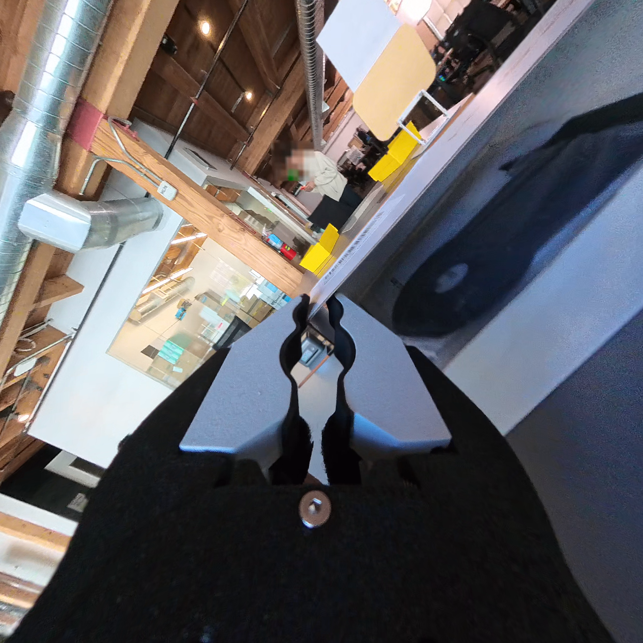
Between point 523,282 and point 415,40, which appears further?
point 415,40

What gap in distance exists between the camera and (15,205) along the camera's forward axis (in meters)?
2.073

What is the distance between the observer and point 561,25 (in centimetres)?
17.0

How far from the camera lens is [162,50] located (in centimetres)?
276.7

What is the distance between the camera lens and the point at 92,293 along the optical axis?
4195 millimetres

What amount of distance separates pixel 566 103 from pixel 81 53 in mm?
2878

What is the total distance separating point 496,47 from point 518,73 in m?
3.786

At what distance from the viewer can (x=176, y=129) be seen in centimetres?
428.6

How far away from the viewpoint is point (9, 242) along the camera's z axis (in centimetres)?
221.1

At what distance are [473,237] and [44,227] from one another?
3.208 metres

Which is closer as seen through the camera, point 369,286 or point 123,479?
point 123,479

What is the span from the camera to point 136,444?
0.064 meters

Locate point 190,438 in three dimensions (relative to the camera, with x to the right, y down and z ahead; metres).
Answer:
(-0.032, 0.028, 0.065)

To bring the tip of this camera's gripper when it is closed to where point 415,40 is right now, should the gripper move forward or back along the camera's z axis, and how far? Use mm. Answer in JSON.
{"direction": "forward", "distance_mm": 913}

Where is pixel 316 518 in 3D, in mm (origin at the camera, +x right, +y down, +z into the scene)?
(-1, 38, 52)

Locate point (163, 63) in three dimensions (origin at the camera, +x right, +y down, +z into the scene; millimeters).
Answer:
(-1687, -2754, 2883)

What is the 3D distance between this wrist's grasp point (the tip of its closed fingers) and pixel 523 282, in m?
0.160

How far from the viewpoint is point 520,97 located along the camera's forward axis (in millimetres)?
328

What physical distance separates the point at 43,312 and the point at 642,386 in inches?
238.84

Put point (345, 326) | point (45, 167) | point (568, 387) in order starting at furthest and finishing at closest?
point (45, 167) → point (568, 387) → point (345, 326)

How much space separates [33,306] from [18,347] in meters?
1.012

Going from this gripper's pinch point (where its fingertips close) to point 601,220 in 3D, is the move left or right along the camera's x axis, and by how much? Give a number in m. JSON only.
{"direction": "right", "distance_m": 0.187}

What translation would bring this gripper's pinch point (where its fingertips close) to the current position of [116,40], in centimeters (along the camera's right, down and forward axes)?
(-153.5, -209.5, 186.9)

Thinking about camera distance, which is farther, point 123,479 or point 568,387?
point 568,387

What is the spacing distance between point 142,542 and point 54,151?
317.1 cm

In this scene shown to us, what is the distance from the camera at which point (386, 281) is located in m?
0.416

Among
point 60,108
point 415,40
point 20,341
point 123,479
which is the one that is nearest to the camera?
point 123,479
